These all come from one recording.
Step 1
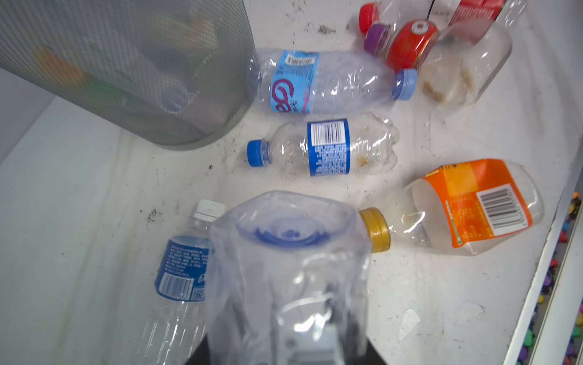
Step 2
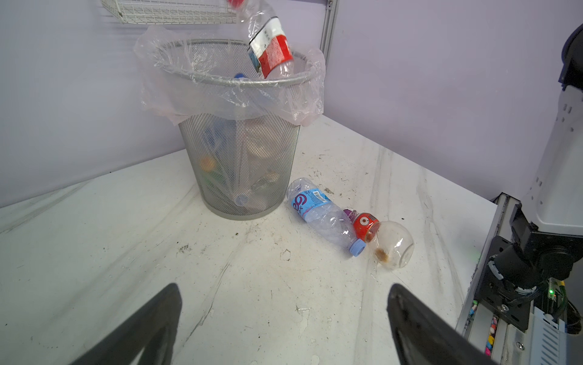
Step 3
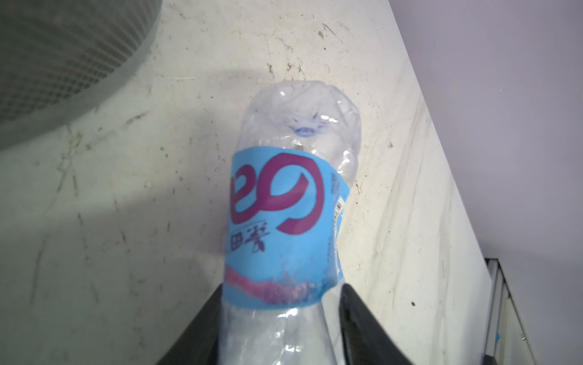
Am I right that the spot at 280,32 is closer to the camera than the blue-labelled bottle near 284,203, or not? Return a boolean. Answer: False
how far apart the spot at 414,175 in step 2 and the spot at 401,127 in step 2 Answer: 205 millimeters
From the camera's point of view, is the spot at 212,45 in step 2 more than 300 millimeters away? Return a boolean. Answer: True
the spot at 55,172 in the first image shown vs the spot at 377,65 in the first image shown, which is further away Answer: The spot at 55,172 in the first image shown
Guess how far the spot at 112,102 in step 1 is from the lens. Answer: 189 millimeters
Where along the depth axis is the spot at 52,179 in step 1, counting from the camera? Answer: 324 millimeters
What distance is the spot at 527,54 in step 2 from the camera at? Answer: 488 millimeters
